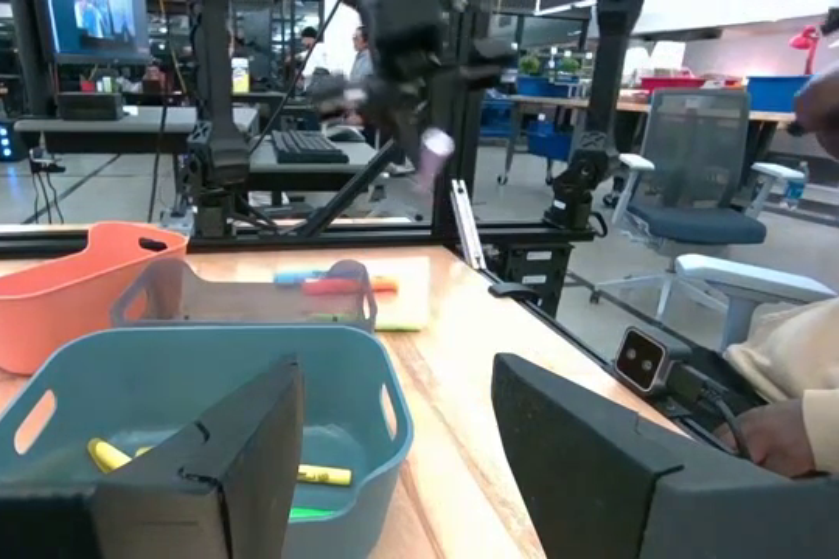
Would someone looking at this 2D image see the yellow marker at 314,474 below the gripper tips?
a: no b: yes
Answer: b
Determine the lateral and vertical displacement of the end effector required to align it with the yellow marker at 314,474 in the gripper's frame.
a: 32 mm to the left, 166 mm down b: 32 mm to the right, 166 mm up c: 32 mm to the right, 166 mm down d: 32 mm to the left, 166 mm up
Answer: a
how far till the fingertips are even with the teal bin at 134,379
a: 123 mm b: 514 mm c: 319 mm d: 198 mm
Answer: d
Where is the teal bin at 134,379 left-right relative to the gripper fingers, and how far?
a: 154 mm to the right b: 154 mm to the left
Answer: b
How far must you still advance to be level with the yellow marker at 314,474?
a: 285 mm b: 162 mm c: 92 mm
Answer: b
